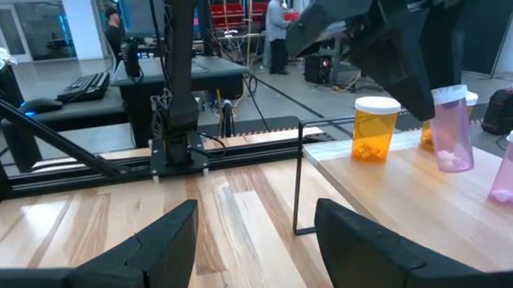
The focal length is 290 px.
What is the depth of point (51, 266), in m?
0.410
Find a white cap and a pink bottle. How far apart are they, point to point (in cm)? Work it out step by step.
White cap: pixel (448, 94), depth ≈ 20.3 cm
Pink bottle: pixel (450, 122), depth ≈ 20.9 cm
Offset across the image ≈ 2.0 cm
Depth offset = 20.9 - 20.3 = 0.6 cm
Total distance = √(offset across the image² + depth offset²) = √(2.0² + 0.6²) = 2.1 cm
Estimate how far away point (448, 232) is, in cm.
22.1
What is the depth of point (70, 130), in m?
0.922
